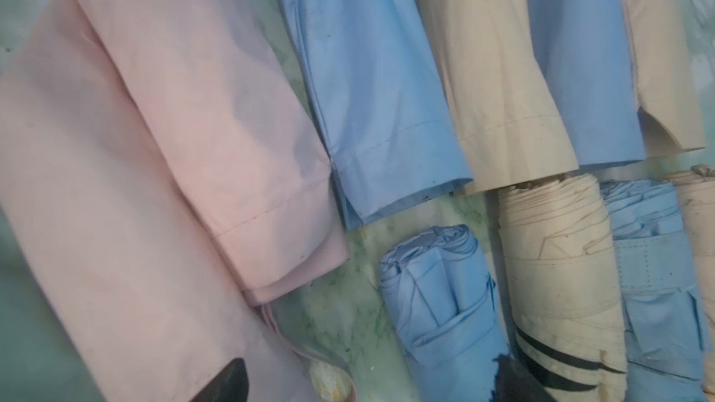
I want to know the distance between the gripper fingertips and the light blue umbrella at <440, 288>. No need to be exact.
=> Around 60 mm to the light blue umbrella at <440, 288>.
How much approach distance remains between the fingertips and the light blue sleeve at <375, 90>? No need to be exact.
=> Looks like 79 mm.
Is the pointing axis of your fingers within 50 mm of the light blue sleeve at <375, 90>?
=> No
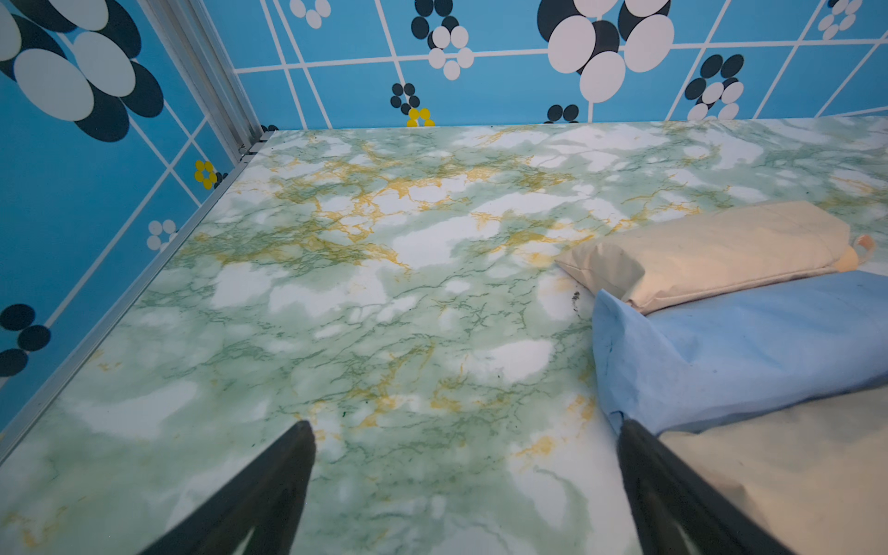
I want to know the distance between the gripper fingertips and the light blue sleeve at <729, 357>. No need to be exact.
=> Around 130 mm to the light blue sleeve at <729, 357>.
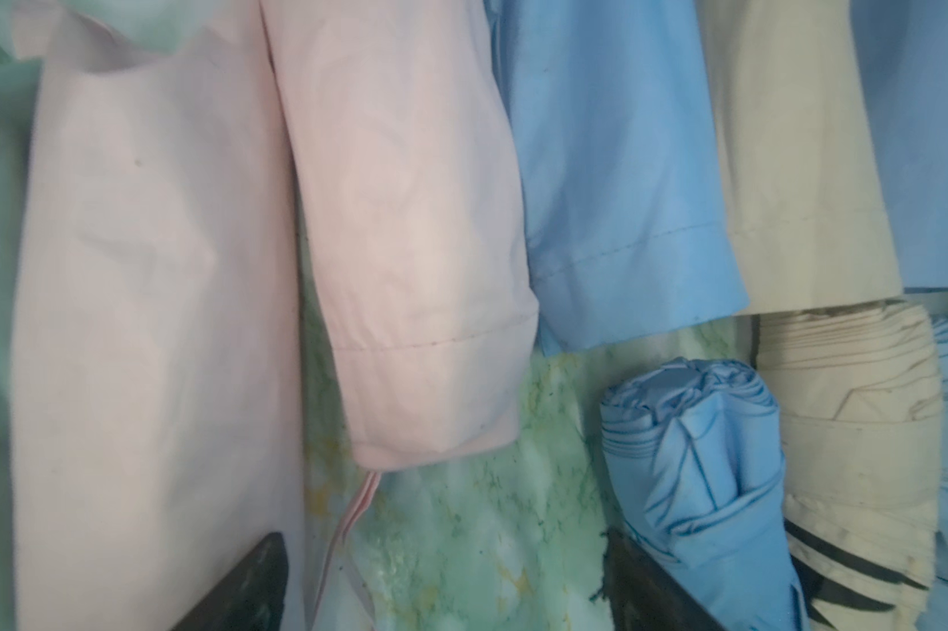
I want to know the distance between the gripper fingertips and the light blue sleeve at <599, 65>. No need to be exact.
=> Around 139 mm to the light blue sleeve at <599, 65>.
